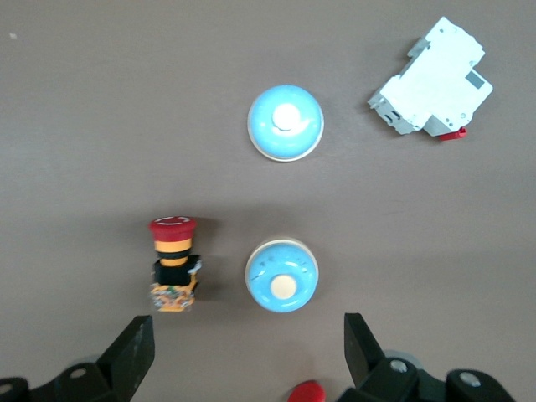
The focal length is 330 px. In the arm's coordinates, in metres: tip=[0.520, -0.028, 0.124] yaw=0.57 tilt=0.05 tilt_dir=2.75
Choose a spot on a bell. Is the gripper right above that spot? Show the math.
Bell: pixel (283, 276)
Spot straight below the gripper: (258, 265)
Offset right in the image ≈ 0.020 m
Offset up in the image ≈ -0.008 m
Image right, in the arm's axes = (cos(yaw), sin(yaw)) = (cos(0.57), sin(0.57)) = (0.842, 0.540)
Image up, in the arm's axes = (-sin(yaw), cos(yaw)) = (-0.540, 0.842)
Move = offset right × image right + offset up × image up = 0.020 × (0.842, 0.540) + (-0.008) × (-0.540, 0.842) = (0.021, 0.004) m
Goal = tip + move = (0.520, -0.028) + (0.021, 0.004) = (0.541, -0.024) m
Distance to move = √(0.021² + 0.004²) = 0.021 m
Lined up (within 0.02 m)? 0.021 ≥ 0.02, so no
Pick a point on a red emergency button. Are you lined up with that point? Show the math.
Red emergency button: pixel (174, 265)
Spot straight below the gripper: (258, 265)
Offset right in the image ≈ -0.071 m
Offset up in the image ≈ -0.001 m
Image right, in the arm's axes = (cos(yaw), sin(yaw)) = (cos(0.57), sin(0.57)) = (0.842, 0.540)
Image up, in the arm's axes = (-sin(yaw), cos(yaw)) = (-0.540, 0.842)
Move = offset right × image right + offset up × image up = -0.071 × (0.842, 0.540) + (-0.001) × (-0.540, 0.842) = (-0.059, -0.039) m
Goal = tip + move = (0.520, -0.028) + (-0.059, -0.039) = (0.461, -0.067) m
Distance to move = √((-0.059)² + (-0.039)²) = 0.071 m
Lined up (within 0.02 m)? 0.071 ≥ 0.02, so no
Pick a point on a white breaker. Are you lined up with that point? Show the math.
White breaker: pixel (431, 79)
Spot straight below the gripper: (258, 265)
Offset right in the image ≈ 0.135 m
Offset up in the image ≈ 0.145 m
Image right, in the arm's axes = (cos(yaw), sin(yaw)) = (cos(0.57), sin(0.57)) = (0.842, 0.540)
Image up, in the arm's axes = (-sin(yaw), cos(yaw)) = (-0.540, 0.842)
Move = offset right × image right + offset up × image up = 0.135 × (0.842, 0.540) + 0.145 × (-0.540, 0.842) = (0.035, 0.195) m
Goal = tip + move = (0.520, -0.028) + (0.035, 0.195) = (0.555, 0.167) m
Distance to move = √(0.035² + 0.195²) = 0.198 m
Lined up (within 0.02 m)? 0.198 ≥ 0.02, so no
